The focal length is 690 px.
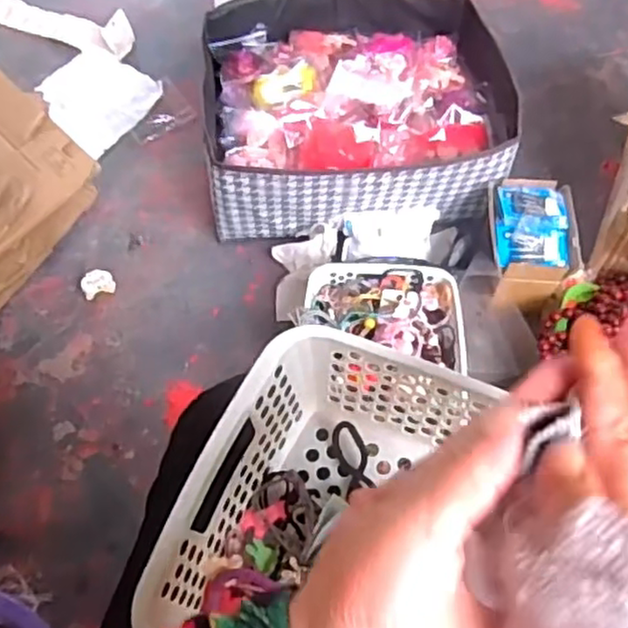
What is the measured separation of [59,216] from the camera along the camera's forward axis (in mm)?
1028

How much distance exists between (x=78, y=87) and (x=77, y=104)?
0.148 feet

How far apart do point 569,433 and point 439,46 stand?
95.2cm

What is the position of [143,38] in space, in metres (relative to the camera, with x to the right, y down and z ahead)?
(-0.308, -0.497, 1.246)

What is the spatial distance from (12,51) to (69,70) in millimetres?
137

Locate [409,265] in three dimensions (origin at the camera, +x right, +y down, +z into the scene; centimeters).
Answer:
(12.5, -6.3, 90.7)

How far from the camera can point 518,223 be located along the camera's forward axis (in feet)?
2.96

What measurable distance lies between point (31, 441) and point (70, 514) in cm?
11.2

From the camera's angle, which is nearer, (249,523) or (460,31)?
(249,523)

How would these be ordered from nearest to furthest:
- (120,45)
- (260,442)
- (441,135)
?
(260,442), (441,135), (120,45)

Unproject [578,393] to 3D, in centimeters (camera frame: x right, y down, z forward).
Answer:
(9.5, 2.9, 24.9)

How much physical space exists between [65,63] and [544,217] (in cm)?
87.2

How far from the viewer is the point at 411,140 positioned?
96.4cm

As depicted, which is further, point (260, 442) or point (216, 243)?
point (216, 243)

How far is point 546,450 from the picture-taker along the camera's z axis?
9.48 inches

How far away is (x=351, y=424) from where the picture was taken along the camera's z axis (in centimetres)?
44.0

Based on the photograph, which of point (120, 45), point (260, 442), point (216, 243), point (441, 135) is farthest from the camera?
point (120, 45)

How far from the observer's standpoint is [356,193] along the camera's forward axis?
903 mm

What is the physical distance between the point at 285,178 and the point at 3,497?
0.54 m

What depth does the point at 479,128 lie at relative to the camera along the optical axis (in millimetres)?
985

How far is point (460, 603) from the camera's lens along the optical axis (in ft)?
0.77

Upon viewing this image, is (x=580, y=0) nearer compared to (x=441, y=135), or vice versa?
(x=441, y=135)

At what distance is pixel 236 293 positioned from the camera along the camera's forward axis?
1.00 m
